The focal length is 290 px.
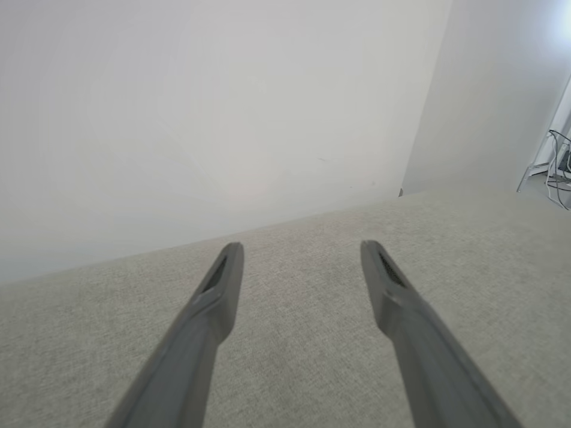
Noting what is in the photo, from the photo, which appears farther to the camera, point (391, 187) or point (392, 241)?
point (391, 187)

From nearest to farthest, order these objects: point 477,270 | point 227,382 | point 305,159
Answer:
point 227,382 → point 477,270 → point 305,159

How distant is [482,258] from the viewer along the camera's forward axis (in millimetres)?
275

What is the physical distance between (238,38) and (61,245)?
34.0cm

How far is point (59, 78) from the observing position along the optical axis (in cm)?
30.1

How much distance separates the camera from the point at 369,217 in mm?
344

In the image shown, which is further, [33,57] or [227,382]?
[33,57]

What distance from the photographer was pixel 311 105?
479 millimetres

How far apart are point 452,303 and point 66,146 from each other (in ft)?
1.36

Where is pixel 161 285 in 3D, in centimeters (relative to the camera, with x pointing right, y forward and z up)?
(-9.6, 23.6, -5.6)

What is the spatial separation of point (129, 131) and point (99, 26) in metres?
0.11

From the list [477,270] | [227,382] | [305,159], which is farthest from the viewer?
[305,159]

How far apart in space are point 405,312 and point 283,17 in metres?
0.42

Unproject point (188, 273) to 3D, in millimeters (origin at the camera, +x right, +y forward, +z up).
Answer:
(-79, 249, -48)

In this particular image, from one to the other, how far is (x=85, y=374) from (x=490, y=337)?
25.4cm

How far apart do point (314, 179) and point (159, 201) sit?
0.885ft

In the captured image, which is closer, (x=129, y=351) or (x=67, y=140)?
(x=129, y=351)

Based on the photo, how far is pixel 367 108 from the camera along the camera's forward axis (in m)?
0.54

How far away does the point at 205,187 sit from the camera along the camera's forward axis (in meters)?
0.45

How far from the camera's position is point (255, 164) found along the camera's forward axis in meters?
0.47

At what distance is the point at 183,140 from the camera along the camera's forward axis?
400 mm

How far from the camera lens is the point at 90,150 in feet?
1.15

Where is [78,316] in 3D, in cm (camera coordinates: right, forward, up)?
(-14.1, 20.8, -7.0)
